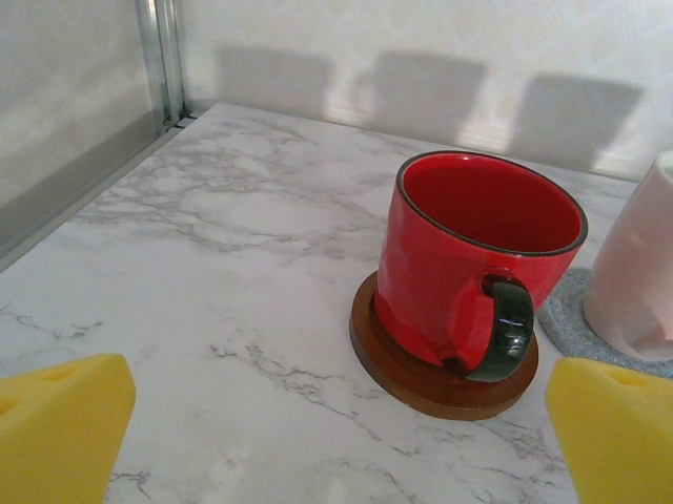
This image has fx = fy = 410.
> Lateral offset, tool tip to the brown coaster @ <421, 372>?
42 millimetres to the right
> remaining end effector advance to the brown coaster @ <421, 372>?
85 millimetres
> do i go right to grab the red cup @ <478, 256>? Write 1 for yes and 0 for no.
1
> how far ahead of the gripper tips is the red cup @ <478, 256> along its axis
72 millimetres
